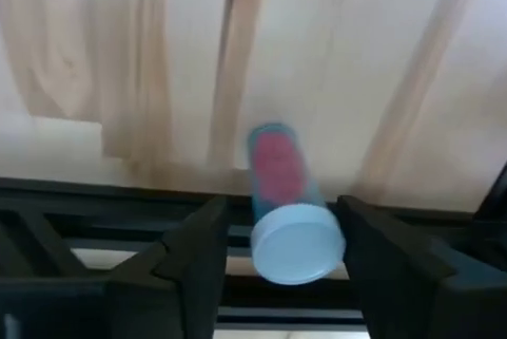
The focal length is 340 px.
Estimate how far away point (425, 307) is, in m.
0.061
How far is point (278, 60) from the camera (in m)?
0.130
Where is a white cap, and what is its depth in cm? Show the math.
Pixel: (297, 243)
Edges: (252, 249), (343, 239)
Span in the image = sqrt((343 - 252)^2 + (249 - 239)^2) = 92 px
Actual span ≈ 2.6 cm
Depth = focal length * actual span / span in the image = 340 * 2.6 / 92 = 9.6 cm
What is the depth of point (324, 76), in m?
0.134
